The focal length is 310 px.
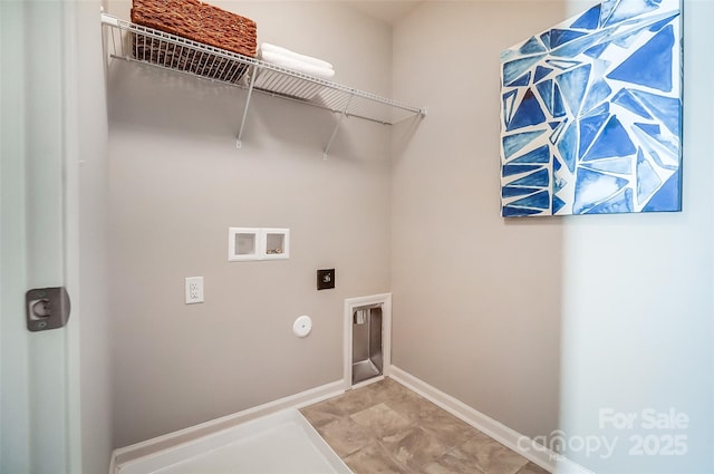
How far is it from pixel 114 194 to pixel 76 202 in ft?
2.85

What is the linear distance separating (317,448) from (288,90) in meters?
1.86

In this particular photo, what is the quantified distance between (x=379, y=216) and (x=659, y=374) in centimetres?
153

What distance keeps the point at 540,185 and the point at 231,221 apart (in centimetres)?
148

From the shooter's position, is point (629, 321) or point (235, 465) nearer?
point (629, 321)

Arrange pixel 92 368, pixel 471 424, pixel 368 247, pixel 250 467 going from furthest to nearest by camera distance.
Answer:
pixel 368 247, pixel 471 424, pixel 250 467, pixel 92 368

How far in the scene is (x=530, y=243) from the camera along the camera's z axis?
1.43 meters

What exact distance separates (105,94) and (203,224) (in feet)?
2.06

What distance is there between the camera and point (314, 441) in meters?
1.56

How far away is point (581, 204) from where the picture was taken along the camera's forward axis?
48.3 inches

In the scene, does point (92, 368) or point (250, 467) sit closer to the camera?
point (92, 368)

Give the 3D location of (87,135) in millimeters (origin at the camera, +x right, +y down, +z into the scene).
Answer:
(-694, -261, 792)

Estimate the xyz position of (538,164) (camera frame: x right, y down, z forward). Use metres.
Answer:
(0.81, -0.32, 1.37)

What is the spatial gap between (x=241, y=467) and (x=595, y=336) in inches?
64.1

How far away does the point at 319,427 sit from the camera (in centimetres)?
162

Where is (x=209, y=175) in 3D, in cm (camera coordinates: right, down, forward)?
(-73, -30, 153)

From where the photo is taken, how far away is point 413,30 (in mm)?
2031

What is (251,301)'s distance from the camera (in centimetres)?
165

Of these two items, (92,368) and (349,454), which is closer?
(92,368)

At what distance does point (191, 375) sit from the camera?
1503 millimetres

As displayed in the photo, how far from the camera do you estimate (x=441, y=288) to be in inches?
72.9

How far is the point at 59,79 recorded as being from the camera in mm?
547

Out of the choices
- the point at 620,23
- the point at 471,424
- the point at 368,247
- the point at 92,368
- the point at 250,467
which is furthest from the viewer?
the point at 368,247
